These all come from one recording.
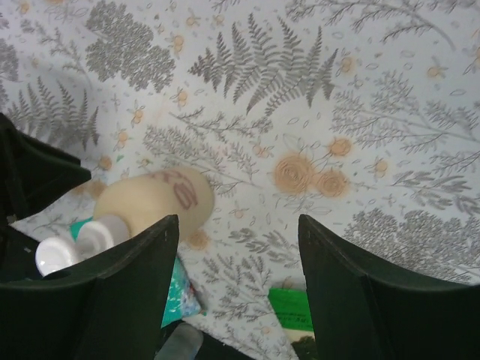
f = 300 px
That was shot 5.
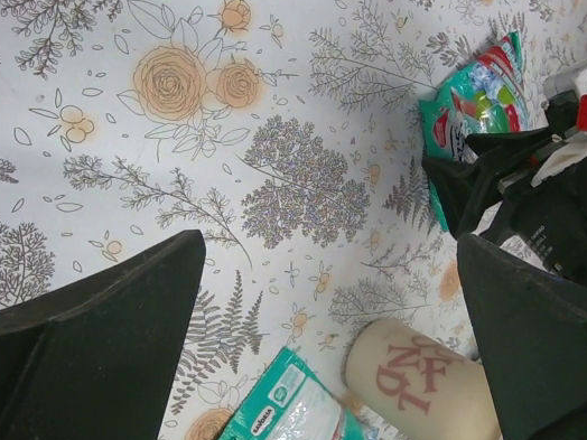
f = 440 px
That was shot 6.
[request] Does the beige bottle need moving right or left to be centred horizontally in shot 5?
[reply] Right.
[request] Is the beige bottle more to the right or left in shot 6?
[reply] Right.
